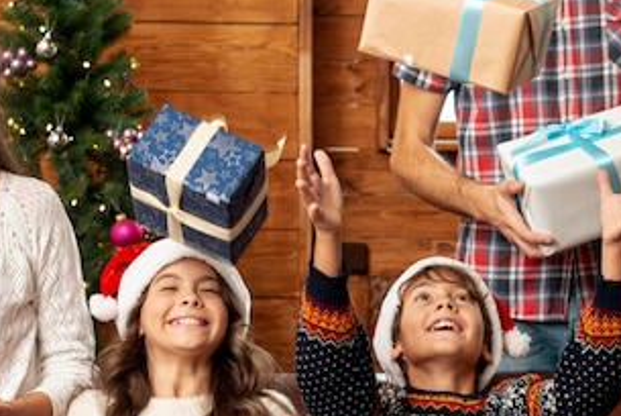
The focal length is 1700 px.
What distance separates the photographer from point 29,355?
7.67 ft

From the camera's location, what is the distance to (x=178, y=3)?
163 inches

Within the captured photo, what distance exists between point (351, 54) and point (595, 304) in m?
2.13

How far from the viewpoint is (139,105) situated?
3.76 m

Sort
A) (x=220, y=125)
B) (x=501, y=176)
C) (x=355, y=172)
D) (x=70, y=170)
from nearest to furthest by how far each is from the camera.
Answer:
(x=220, y=125), (x=501, y=176), (x=70, y=170), (x=355, y=172)

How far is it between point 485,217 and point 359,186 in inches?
66.8

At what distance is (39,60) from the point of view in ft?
11.9

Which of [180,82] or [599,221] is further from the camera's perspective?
[180,82]

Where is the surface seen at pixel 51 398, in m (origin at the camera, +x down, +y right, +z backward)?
(0.26, -0.35, -2.29)

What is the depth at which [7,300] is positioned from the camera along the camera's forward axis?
2.31 meters

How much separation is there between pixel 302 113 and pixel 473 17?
74.7 inches

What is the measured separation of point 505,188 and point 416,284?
0.66 ft

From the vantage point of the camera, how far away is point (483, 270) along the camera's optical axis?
8.79ft

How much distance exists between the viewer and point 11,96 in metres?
3.63

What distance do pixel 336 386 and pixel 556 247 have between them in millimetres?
397

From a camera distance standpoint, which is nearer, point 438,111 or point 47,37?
point 438,111

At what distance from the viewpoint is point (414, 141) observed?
8.99 feet

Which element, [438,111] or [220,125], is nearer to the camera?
[220,125]

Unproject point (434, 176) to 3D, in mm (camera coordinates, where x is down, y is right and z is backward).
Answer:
(-50, 195, -2675)

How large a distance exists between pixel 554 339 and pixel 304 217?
5.22ft

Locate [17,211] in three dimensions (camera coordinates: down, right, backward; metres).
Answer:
(0.00, -0.41, -2.35)

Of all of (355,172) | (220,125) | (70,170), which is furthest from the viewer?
(355,172)

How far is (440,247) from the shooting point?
4239 millimetres
